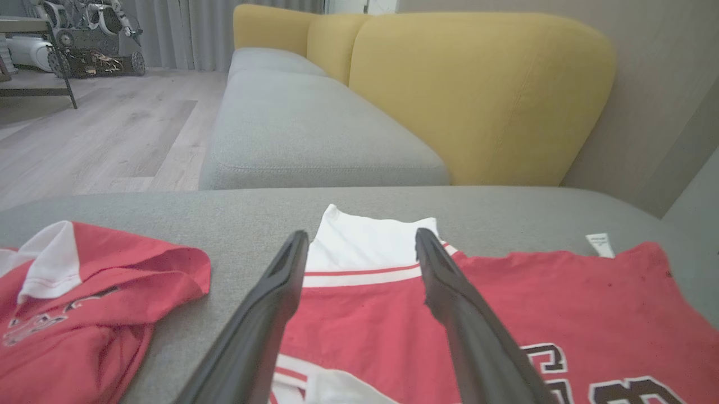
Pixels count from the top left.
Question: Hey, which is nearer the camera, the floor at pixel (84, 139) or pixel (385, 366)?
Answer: pixel (385, 366)

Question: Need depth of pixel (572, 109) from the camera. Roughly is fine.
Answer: 593 millimetres

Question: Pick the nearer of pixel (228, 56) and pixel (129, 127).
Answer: pixel (129, 127)

